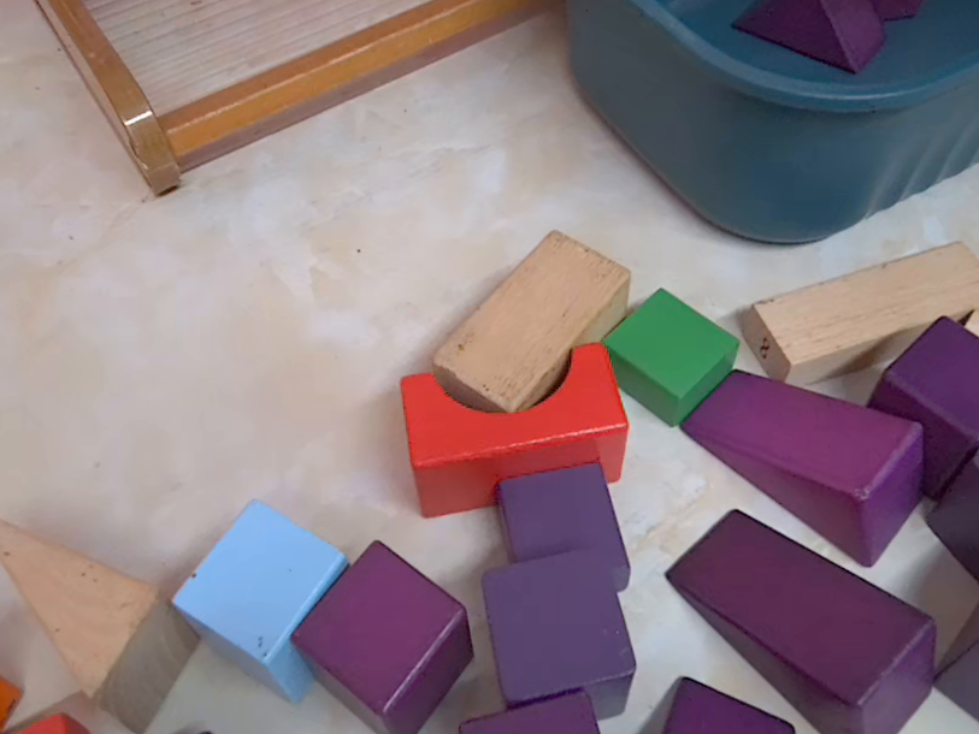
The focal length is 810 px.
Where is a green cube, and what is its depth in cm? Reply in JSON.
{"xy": [671, 347], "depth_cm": 24.0}
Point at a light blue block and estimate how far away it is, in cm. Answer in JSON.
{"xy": [261, 576], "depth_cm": 19.0}
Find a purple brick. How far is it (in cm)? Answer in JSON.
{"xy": [831, 637], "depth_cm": 18.9}
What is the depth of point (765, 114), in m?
0.231
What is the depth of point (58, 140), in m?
0.325
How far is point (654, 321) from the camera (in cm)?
24.5
